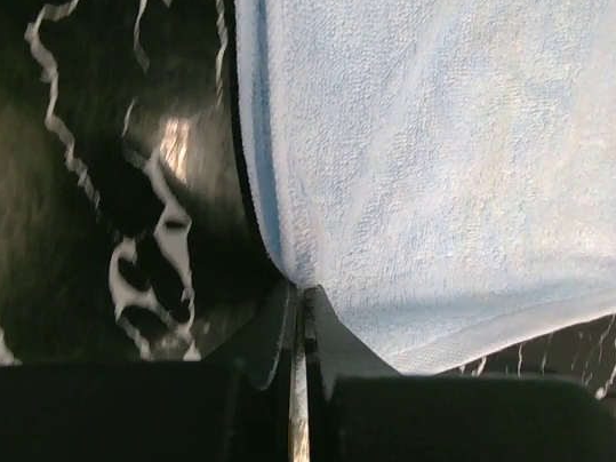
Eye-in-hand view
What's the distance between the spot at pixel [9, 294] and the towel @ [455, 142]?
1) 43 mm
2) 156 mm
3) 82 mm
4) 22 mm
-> 2
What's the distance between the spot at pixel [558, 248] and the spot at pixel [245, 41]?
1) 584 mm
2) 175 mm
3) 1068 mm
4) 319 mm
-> 2
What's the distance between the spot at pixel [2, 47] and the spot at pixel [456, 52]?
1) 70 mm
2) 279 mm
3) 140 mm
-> 3
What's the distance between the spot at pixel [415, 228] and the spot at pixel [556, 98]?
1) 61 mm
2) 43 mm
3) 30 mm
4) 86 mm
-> 4
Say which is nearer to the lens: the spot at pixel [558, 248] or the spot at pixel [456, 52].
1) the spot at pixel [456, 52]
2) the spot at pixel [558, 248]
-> 1
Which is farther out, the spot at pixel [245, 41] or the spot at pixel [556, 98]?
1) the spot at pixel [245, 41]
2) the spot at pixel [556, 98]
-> 2
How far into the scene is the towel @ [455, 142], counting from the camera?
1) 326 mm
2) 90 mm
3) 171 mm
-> 3
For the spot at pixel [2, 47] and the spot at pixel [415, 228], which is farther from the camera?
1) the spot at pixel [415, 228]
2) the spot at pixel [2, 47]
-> 1
